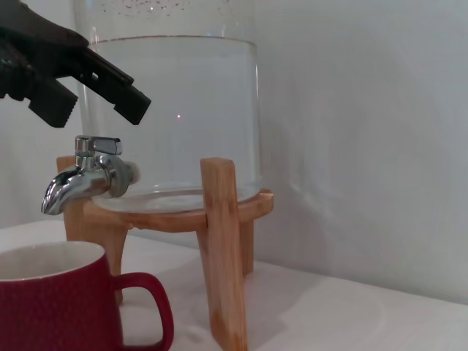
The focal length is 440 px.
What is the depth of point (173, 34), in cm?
32.5
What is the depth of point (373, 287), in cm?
45.9
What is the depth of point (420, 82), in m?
0.398
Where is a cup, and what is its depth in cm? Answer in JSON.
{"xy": [66, 300], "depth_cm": 26.4}
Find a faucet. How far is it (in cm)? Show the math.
Pixel: (84, 175)
Endpoints: (75, 142), (90, 196)
Span in the image = √((90 − 75)² + (196 − 142)²) = 56 px
Real span ≈ 4.0 cm
Depth = focal length × real span ÷ span in the image = 440 × 4.0 ÷ 56 = 31.4 cm
